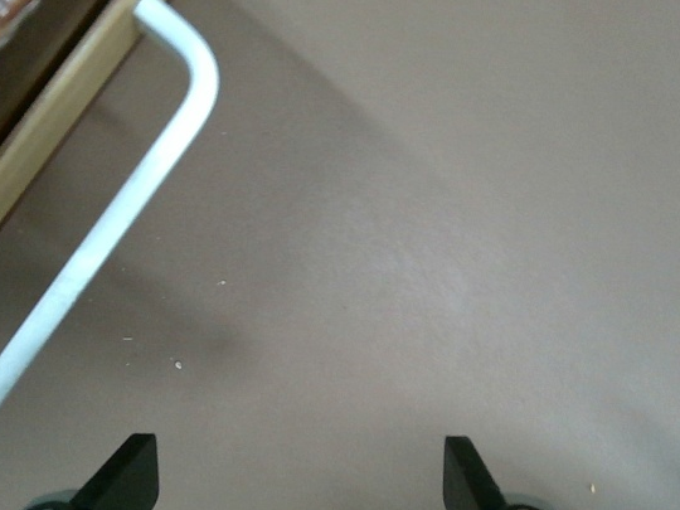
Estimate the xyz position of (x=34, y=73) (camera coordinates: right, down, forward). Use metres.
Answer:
(-0.114, -0.067, 0.181)

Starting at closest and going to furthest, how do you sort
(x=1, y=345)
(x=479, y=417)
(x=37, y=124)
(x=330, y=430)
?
(x=37, y=124)
(x=1, y=345)
(x=330, y=430)
(x=479, y=417)

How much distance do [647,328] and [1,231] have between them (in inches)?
16.98

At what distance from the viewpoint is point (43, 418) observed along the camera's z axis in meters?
0.266

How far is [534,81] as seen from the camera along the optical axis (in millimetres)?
330

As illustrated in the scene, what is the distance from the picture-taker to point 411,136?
31.0 cm

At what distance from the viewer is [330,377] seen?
1.002ft

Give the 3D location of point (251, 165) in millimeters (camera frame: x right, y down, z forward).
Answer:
(-52, -52, 287)

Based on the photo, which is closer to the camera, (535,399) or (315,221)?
(315,221)

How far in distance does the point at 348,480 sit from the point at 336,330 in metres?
0.100

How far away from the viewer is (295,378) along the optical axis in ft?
0.984

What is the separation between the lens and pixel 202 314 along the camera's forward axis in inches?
11.20

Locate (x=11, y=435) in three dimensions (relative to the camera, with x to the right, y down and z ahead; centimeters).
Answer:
(-18.3, 10.0, 26.2)

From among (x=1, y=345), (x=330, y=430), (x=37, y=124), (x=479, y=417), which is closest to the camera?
(x=37, y=124)

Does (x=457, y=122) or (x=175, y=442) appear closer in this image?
(x=175, y=442)

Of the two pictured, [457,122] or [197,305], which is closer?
[197,305]

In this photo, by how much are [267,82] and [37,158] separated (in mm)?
132

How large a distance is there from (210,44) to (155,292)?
14.4 centimetres

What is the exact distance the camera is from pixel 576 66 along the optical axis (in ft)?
1.106

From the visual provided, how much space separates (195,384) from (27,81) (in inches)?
7.05

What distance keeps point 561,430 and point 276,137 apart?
0.937ft

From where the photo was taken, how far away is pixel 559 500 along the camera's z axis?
1.161 ft

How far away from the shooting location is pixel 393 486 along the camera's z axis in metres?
0.320
